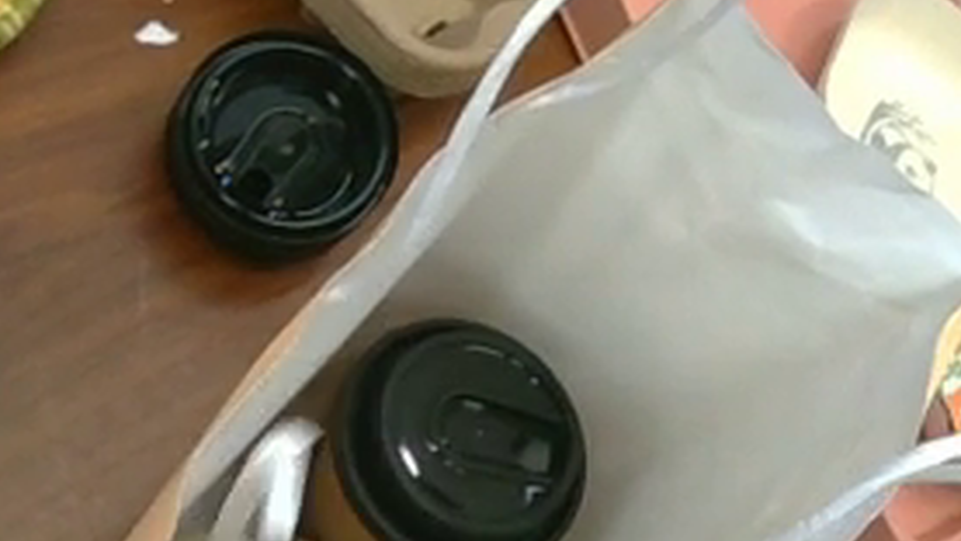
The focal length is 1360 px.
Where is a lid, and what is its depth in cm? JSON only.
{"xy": [282, 143], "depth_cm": 55.3}
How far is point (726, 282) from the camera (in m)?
0.39
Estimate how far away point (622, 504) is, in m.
0.46
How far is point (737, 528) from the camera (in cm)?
36.9
